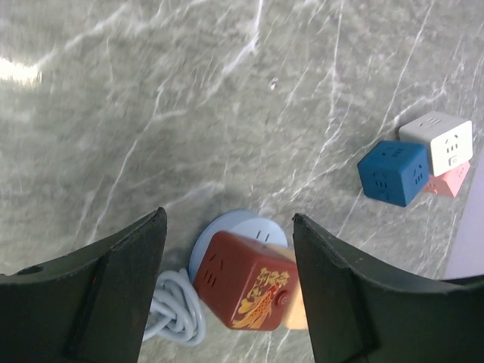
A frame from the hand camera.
Q: Relative to the gripper in the camera image, which side does the blue cube near x=394, y=172 occupy, left or right?
A: Right
Q: Looking at this photo's reflection in a mirror, which side of the picture is the pink cube near x=446, y=184 on, left or right?
A: Left
